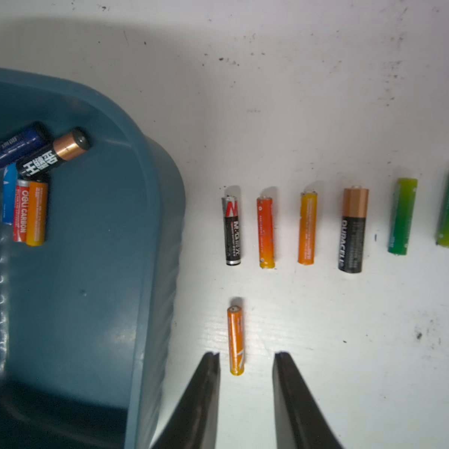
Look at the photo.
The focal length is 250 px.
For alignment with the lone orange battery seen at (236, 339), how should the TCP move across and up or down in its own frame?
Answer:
0.3 centimeters left / 5.3 centimeters down
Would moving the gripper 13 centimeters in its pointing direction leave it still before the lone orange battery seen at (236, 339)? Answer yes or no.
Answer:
No
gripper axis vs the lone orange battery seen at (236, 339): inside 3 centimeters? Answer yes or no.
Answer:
No
